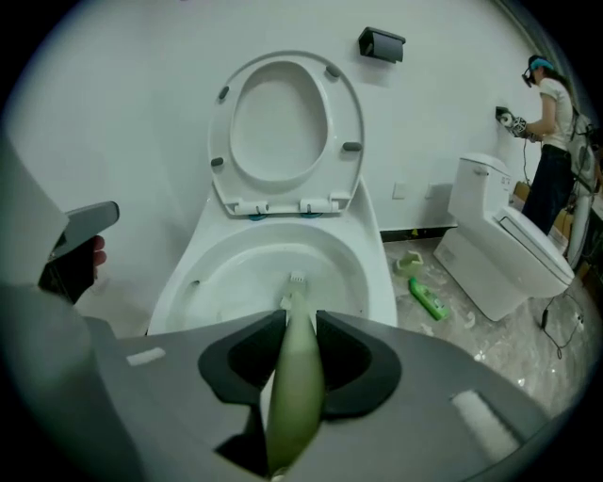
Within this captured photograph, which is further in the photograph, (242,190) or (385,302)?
(242,190)

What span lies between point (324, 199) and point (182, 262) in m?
0.31

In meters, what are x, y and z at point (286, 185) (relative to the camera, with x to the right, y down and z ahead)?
(-0.030, -0.117, 0.291)

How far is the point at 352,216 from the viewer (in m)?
0.30

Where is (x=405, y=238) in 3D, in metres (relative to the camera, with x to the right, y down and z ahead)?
(0.642, -0.010, 0.755)

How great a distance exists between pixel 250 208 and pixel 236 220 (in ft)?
0.17

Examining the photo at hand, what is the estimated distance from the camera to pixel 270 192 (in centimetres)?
30.3

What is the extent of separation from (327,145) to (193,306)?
406 millimetres

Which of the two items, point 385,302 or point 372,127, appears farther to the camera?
point 372,127

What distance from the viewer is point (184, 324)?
0.17m

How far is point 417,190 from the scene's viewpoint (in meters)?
0.60

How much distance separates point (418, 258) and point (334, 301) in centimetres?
53.6

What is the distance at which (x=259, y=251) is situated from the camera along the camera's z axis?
0.33 m

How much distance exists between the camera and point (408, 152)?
0.50 meters

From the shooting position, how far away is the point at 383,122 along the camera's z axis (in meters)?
0.45

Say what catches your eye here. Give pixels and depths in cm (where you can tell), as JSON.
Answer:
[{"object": "handle", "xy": [295, 386]}, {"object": "person", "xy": [552, 122]}, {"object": "green bottle", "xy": [429, 301]}, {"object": "bowl", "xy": [217, 272], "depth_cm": 27.7}]

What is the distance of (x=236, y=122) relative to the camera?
0.26 m

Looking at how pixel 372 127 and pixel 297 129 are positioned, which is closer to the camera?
pixel 297 129
